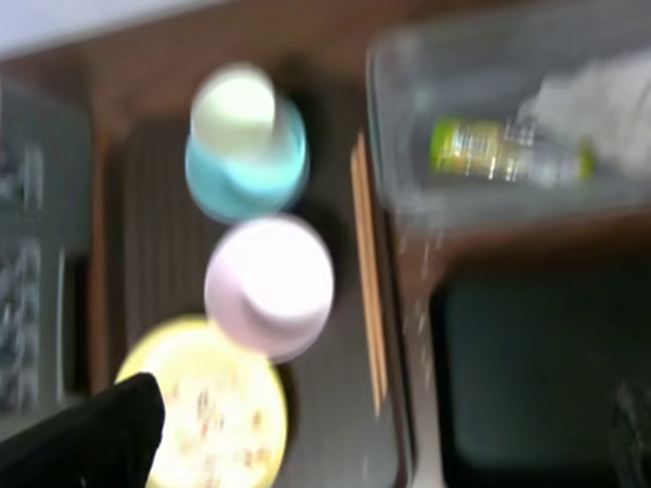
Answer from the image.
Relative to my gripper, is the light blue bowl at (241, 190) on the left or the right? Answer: left
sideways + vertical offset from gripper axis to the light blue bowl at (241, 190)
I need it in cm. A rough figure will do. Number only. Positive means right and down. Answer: (-14, 6)
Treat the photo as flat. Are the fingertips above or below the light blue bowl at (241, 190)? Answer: below
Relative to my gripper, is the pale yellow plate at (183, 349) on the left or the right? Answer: left
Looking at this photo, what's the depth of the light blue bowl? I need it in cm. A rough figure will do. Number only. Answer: 45
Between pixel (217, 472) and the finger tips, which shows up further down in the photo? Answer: pixel (217, 472)
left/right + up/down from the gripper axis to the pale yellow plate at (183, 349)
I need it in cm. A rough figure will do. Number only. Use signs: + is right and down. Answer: (-20, 20)
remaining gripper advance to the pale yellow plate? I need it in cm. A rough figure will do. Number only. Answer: 29
